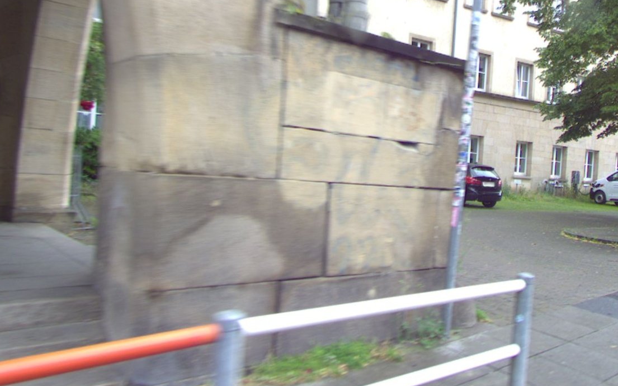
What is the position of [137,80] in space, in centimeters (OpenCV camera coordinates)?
(-94, -60, 310)

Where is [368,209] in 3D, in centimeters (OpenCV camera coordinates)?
(43, 11, 395)

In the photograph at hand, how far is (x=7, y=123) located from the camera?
7045 mm

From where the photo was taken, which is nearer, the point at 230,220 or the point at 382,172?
the point at 230,220

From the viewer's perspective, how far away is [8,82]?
276 inches

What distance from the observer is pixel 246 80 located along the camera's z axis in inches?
130

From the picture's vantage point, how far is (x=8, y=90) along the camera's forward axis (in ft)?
23.0

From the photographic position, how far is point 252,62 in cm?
334

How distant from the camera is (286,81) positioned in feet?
11.5

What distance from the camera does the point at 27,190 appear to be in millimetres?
6935

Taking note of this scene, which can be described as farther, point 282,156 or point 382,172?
point 382,172

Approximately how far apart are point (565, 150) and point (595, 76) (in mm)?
12448

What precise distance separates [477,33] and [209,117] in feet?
7.43

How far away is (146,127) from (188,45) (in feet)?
1.61

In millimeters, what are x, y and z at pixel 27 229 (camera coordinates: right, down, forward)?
(-3045, 372, 6257)

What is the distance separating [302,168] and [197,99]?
83cm

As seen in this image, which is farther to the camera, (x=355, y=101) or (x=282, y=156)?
(x=355, y=101)

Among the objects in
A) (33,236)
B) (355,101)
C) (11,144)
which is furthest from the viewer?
(11,144)

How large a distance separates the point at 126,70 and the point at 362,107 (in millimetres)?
1559

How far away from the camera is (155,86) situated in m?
3.03

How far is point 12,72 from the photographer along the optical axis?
23.0ft

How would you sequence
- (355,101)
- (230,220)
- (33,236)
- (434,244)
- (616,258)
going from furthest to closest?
(434,244) → (616,258) → (33,236) → (355,101) → (230,220)

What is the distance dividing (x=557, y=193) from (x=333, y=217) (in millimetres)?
27664
